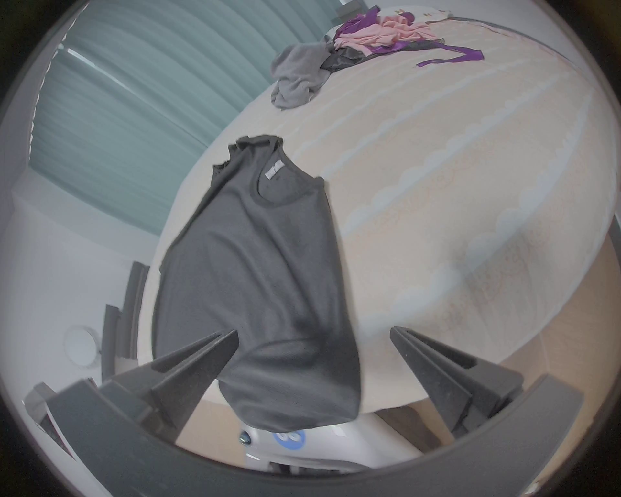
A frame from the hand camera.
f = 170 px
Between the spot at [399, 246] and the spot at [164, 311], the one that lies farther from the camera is the spot at [164, 311].
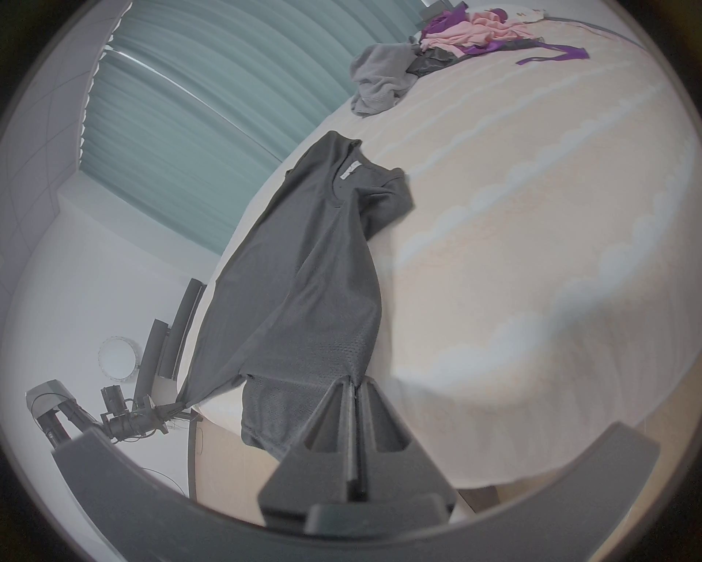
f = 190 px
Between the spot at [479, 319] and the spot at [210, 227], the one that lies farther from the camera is the spot at [210, 227].
